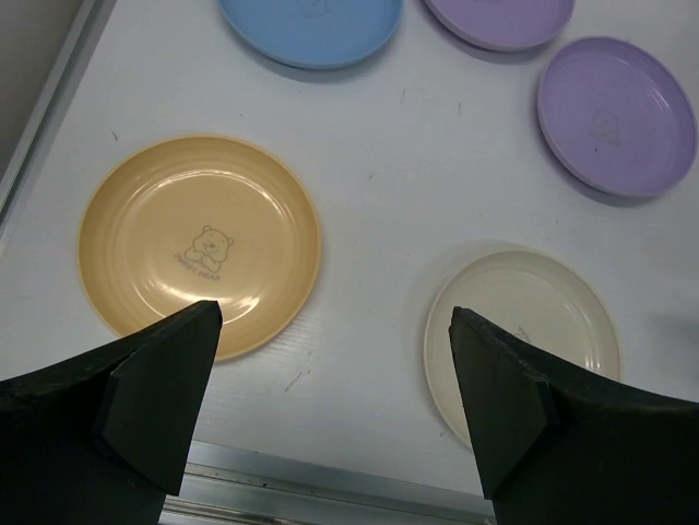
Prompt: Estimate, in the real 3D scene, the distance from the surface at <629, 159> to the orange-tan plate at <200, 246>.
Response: I get 47.6cm.

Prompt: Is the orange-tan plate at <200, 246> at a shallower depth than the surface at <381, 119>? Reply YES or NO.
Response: YES

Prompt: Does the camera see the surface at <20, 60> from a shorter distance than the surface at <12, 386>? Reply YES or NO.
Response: NO

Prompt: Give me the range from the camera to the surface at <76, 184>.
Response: 37.5cm from the camera.

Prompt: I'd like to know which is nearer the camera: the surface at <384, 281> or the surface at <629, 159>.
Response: The surface at <384, 281>, it seems.

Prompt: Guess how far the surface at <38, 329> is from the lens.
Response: Roughly 34.5cm.

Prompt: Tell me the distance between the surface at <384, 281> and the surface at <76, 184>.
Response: roughly 28.9cm

